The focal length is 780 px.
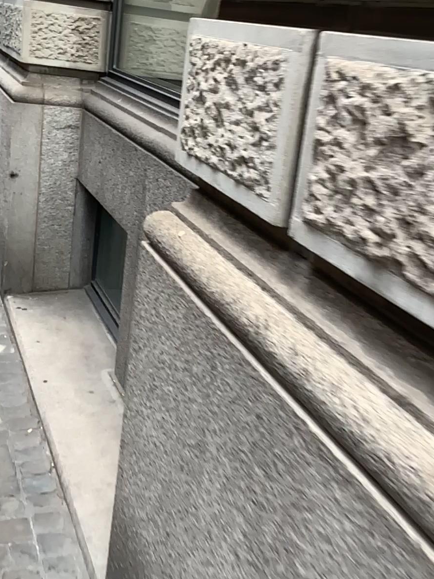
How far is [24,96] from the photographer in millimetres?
3576

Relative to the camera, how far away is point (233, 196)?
126 centimetres

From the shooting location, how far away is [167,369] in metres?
1.47

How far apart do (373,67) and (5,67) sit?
3261 millimetres

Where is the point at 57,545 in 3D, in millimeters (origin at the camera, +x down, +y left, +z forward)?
(692, 432, 2155)

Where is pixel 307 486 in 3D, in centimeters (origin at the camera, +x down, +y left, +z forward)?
(24, -11, 95)

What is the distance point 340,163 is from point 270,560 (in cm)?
53

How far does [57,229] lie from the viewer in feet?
12.5

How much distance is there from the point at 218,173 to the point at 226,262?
0.16 metres

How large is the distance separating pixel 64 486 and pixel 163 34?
88.0 inches

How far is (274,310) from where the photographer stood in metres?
1.10

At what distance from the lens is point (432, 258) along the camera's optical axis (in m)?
0.79

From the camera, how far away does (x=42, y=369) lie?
313 centimetres

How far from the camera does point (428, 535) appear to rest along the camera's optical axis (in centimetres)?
74

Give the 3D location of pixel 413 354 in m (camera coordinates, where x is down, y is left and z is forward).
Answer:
(0.07, -0.22, 0.88)

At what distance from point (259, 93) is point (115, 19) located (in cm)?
265

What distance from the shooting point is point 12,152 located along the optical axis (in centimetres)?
361
